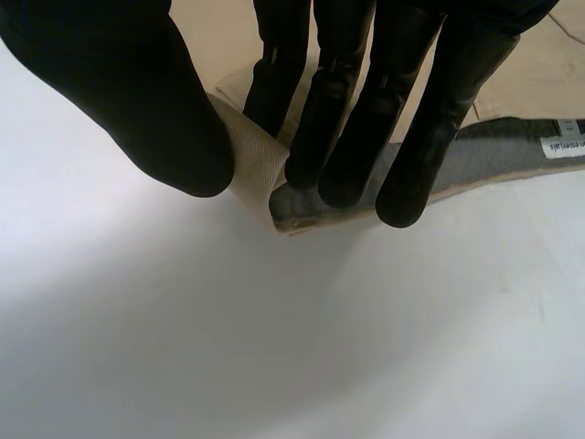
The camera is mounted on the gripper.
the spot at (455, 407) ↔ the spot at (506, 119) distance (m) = 0.187
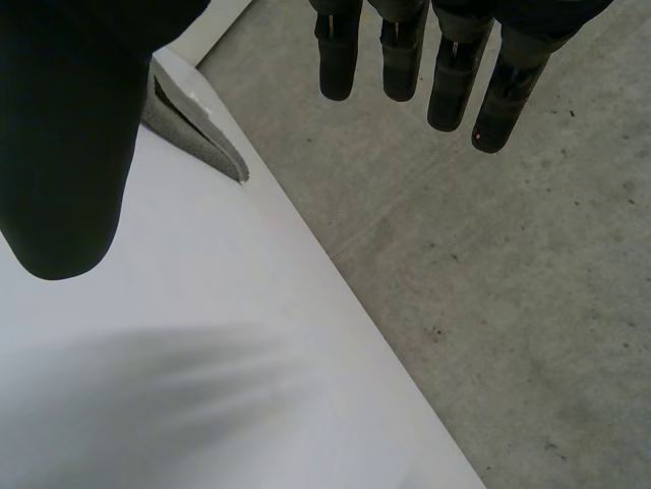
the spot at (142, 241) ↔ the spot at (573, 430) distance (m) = 0.573
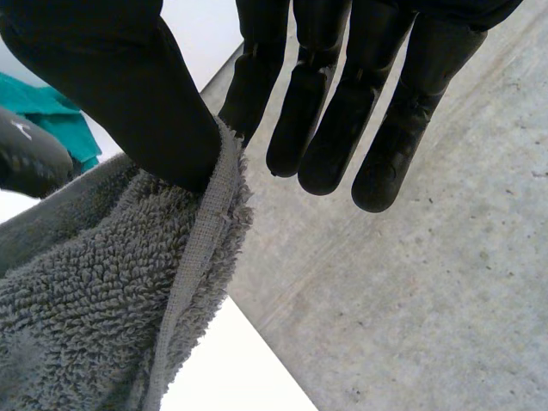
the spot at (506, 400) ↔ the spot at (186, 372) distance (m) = 0.483
